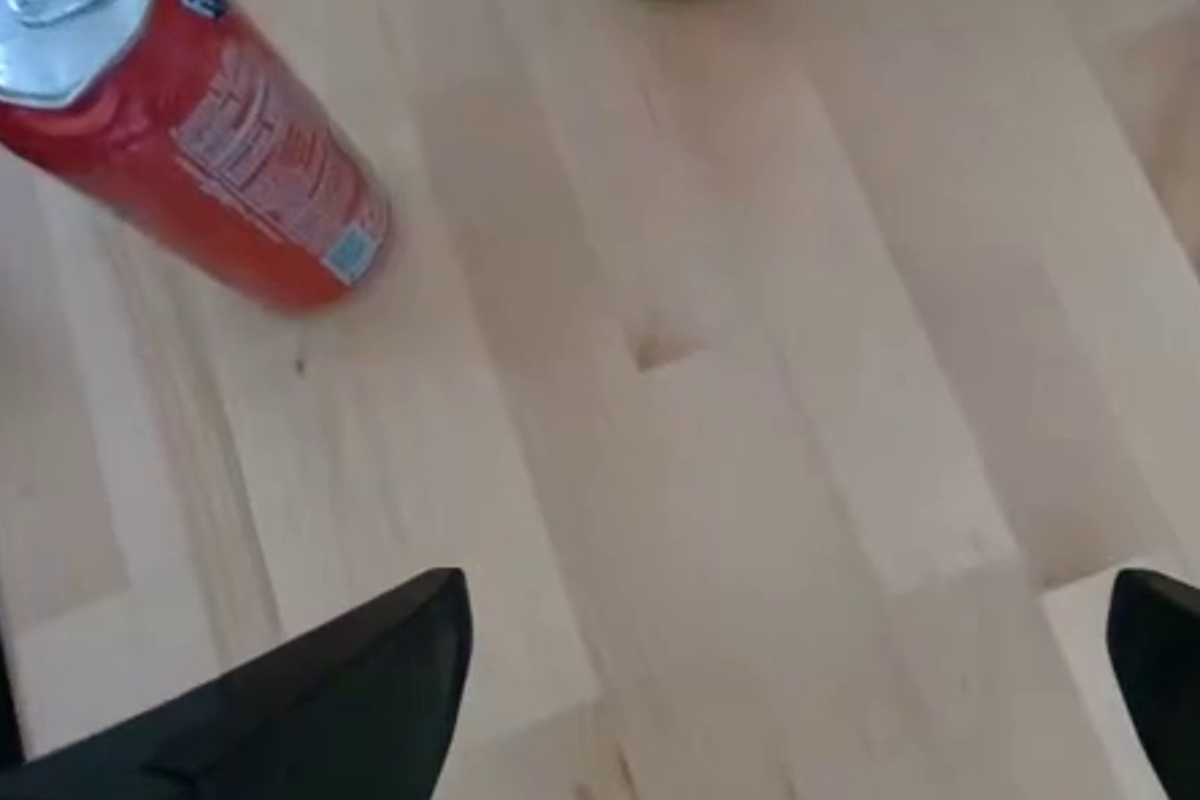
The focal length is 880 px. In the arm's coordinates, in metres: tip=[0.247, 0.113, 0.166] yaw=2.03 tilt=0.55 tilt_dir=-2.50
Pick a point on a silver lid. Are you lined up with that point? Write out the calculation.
Silver lid: pixel (25, 39)
Going straight down, the gripper lands at: (817, 630)
Gap right in the picture ≈ -0.173 m
Gap up in the picture ≈ 0.129 m
Picture right, in the arm's axes = (cos(yaw), sin(yaw)) = (cos(2.03), sin(2.03)) = (-0.443, 0.896)
Picture up, in the arm's axes = (-sin(yaw), cos(yaw)) = (-0.896, -0.443)
Move = gap right × picture right + gap up × picture up = -0.173 × (-0.443, 0.896) + 0.129 × (-0.896, -0.443) = (-0.039, -0.212) m
New position = tip + move = (0.247, 0.113) + (-0.039, -0.212) = (0.208, -0.099) m
Length of the move = √((-0.039)² + (-0.212)²) = 0.216 m
Lined up (within 0.02 m)? 0.216 ≥ 0.02, so no
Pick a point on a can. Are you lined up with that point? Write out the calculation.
Can: pixel (128, 82)
Going straight down, the gripper lands at: (817, 630)
Gap right in the picture ≈ -0.153 m
Gap up in the picture ≈ 0.122 m
Picture right, in the arm's axes = (cos(yaw), sin(yaw)) = (cos(2.03), sin(2.03)) = (-0.443, 0.896)
Picture up, in the arm's axes = (-sin(yaw), cos(yaw)) = (-0.896, -0.443)
Move = gap right × picture right + gap up × picture up = -0.153 × (-0.443, 0.896) + 0.122 × (-0.896, -0.443) = (-0.042, -0.191) m
New position = tip + move = (0.247, 0.113) + (-0.042, -0.191) = (0.205, -0.078) m
Length of the move = √((-0.042)² + (-0.191)²) = 0.196 m
Lined up (within 0.02 m)? 0.196 ≥ 0.02, so no
